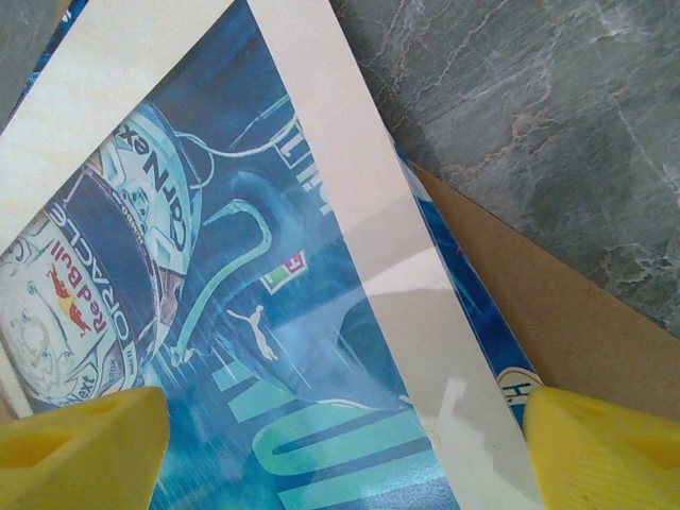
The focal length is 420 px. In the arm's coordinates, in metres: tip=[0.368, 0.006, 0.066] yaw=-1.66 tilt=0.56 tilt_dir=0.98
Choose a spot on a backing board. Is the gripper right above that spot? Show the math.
Backing board: pixel (553, 308)
Where the gripper would land: (412, 338)
Gap right in the image ~ 0.039 m
Gap up in the image ~ 0.016 m
Image right, in the arm's axes = (cos(yaw), sin(yaw)) = (cos(-1.66), sin(-1.66)) = (-0.089, -0.996)
Image up, in the arm's axes = (-sin(yaw), cos(yaw)) = (0.996, -0.089)
Move = gap right * image right + gap up * image up = 0.039 * (-0.089, -0.996) + 0.016 * (0.996, -0.089) = (0.012, -0.040) m
Target = tip + move = (0.368, 0.006) + (0.012, -0.040) = (0.380, -0.034) m
Length of the move = sqrt(0.012**2 + (-0.040)**2) = 0.042 m
Lined up (within 0.02 m)? 0.042 >= 0.02, so no
